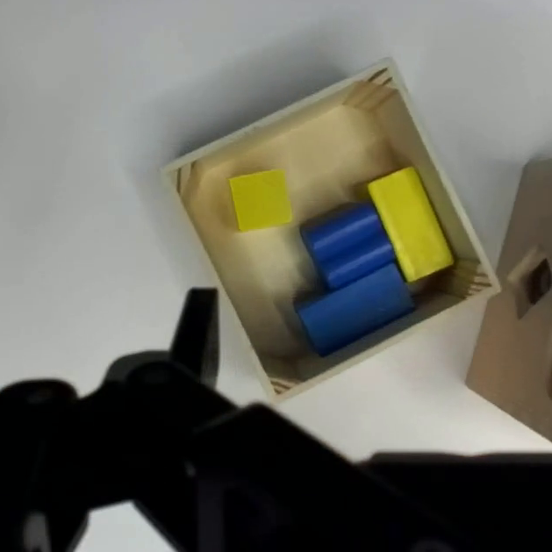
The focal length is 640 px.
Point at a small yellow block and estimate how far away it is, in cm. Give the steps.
Position in the image: (400, 199)
Endpoints: (390, 174), (431, 273)
Size in the image = sqrt((431 - 390)^2 + (273 - 174)^2) = 107 px
Real size ≈ 5.9 cm
Depth = focal length * real size / size in the image = 640 * 5.9 / 107 = 35.3 cm
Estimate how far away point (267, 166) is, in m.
0.381
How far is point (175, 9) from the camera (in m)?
0.383
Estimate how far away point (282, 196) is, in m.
0.352
